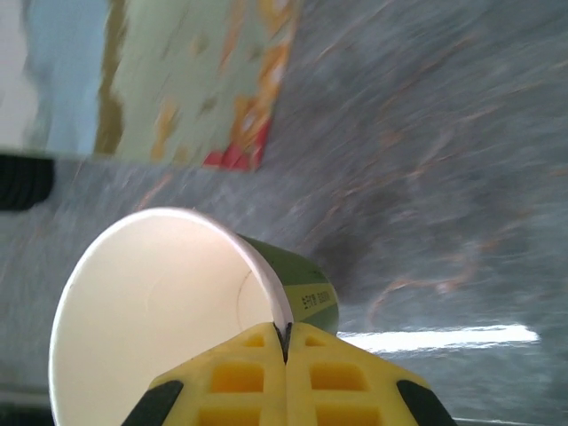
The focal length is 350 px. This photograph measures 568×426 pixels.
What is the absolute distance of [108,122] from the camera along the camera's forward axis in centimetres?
14.9

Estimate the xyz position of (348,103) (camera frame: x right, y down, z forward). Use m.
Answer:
(0.038, -0.066, 0.215)

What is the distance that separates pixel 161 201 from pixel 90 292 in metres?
0.187

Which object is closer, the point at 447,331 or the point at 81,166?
the point at 447,331

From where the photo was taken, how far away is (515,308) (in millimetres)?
180

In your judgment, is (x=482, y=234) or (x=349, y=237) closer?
(x=482, y=234)

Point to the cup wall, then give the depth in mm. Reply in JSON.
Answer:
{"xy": [306, 284], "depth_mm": 128}

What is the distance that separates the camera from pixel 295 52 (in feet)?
0.756

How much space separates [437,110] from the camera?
0.628ft

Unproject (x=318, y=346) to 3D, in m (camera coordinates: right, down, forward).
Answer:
(0.007, 0.030, 0.077)

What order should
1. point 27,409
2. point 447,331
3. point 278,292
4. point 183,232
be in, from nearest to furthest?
point 278,292
point 183,232
point 447,331
point 27,409

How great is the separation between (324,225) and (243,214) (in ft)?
0.214

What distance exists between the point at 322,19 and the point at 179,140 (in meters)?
0.121

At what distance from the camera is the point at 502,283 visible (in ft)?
0.597

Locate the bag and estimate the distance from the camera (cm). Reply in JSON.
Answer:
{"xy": [177, 80], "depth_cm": 16.9}

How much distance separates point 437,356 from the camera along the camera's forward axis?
200 millimetres

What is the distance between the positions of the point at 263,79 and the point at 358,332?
175 mm

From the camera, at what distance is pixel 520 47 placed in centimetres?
17.1

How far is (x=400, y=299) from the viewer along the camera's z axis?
0.208m
